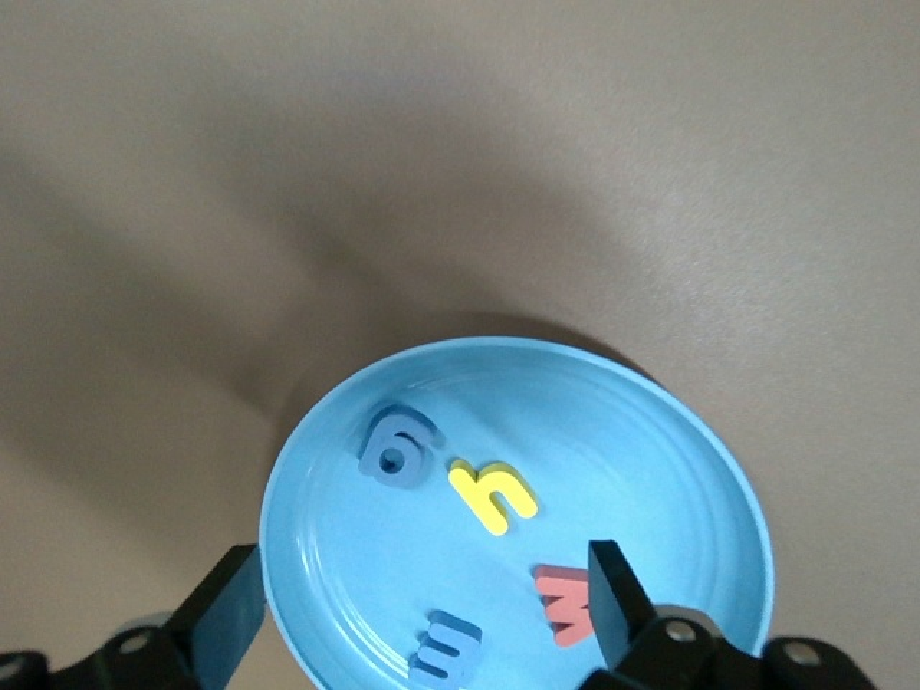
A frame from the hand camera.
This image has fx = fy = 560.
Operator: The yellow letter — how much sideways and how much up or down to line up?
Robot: Right by 1.0 in, up by 0.1 in
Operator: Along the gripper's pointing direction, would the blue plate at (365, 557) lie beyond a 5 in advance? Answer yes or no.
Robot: No
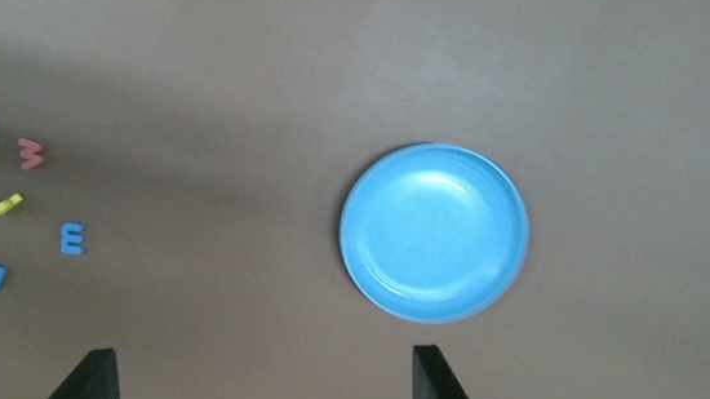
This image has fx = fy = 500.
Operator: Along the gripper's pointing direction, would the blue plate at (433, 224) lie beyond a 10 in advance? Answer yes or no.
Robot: Yes
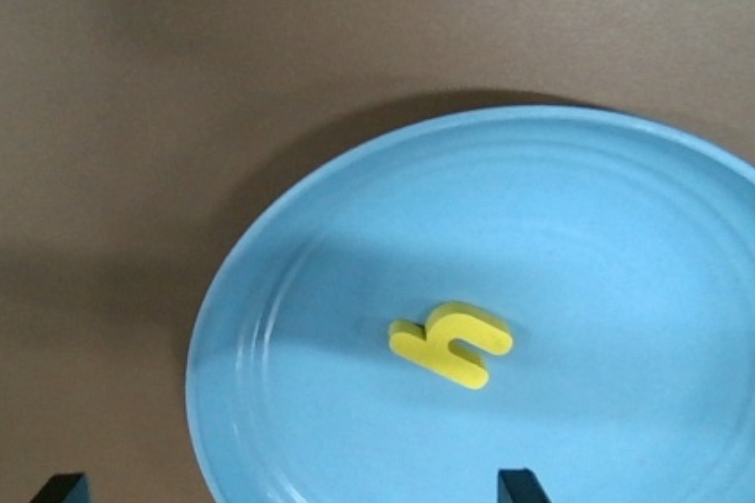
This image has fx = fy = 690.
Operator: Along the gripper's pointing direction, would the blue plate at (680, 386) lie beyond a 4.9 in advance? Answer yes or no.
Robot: No
